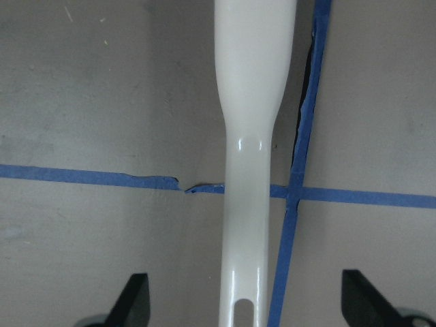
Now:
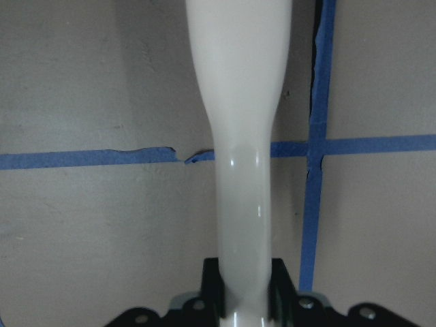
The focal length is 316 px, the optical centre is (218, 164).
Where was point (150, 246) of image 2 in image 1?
[142, 262]
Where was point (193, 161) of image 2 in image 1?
[192, 191]
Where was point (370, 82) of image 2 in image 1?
[341, 145]
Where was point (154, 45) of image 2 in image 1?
[175, 96]
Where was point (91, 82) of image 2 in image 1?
[119, 117]
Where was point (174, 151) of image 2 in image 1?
[177, 181]
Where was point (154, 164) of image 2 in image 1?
[159, 190]
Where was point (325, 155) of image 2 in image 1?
[301, 199]
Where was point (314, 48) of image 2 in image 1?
[299, 115]
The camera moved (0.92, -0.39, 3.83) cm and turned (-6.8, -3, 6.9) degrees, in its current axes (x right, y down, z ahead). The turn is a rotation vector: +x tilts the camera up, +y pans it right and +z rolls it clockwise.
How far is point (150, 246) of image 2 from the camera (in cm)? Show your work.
Same point in image 1: (142, 262)
Lens distortion: small
Without the rotation = (142, 262) rotated by (6.8, 3, -6.9) degrees = (171, 228)
Parallax in x = 171 − 150 = 21 px
Pixels from centre = 171 − 218 = -47 px
Depth = (focal length × move right − pixels from centre × move ahead) ÷ parallax = (316 × 0.92 − (-47) × 3.83) ÷ 21 = (290.72 − (-180.01)) ÷ 21 = 470.73 ÷ 21 = 22.4 cm
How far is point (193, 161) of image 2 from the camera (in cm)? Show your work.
Same point in image 1: (192, 191)
Lens distortion: small
Without the rotation = (192, 191) rotated by (6.8, 3, -6.9) degrees = (210, 155)
Parallax in x = 210 − 193 = 17 px
Pixels from centre = 210 − 218 = -8 px
Depth = (focal length × move right − pixels from centre × move ahead) ÷ parallax = (316 × 0.92 − (-8) × 3.83) ÷ 17 = (290.72 − (-30.64)) ÷ 17 = 321.36 ÷ 17 = 18.9 cm
